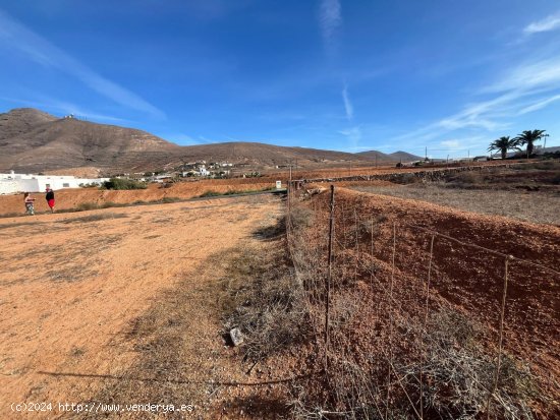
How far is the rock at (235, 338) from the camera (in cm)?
419.5
